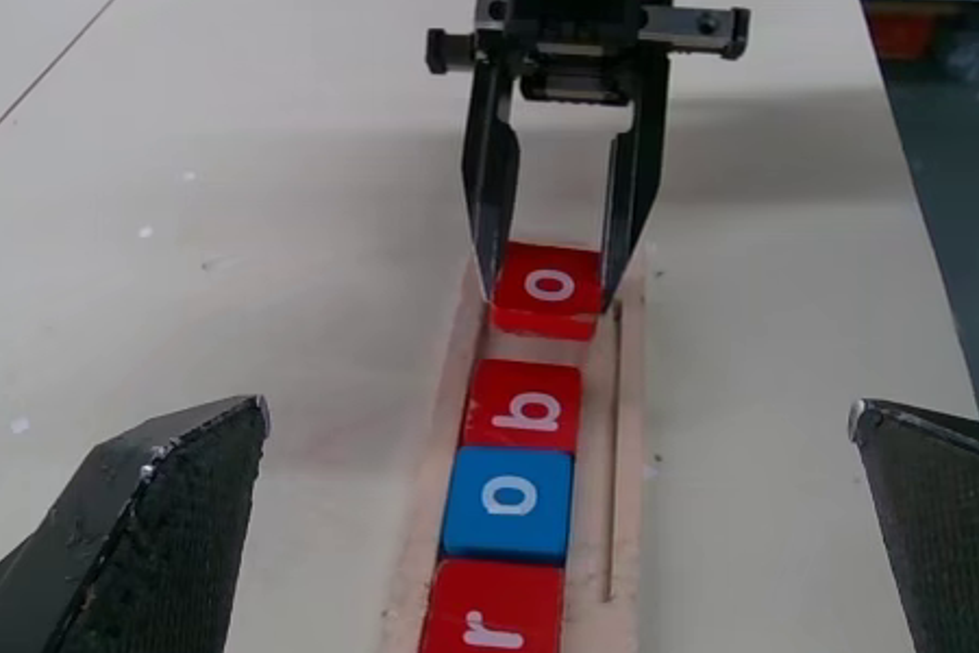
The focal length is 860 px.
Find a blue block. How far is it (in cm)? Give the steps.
Location: (510, 495)
Endpoints: (449, 499), (569, 509)
Span in pixels = sqrt((569 - 449)^2 + (509 - 499)^2) = 120 px
True span ≈ 3.0 cm
Distance = focal length * true span / span in pixels = 860 * 3.0 / 120 = 21.5 cm
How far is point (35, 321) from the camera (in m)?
0.271
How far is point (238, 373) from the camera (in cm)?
25.4
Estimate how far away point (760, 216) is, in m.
0.299
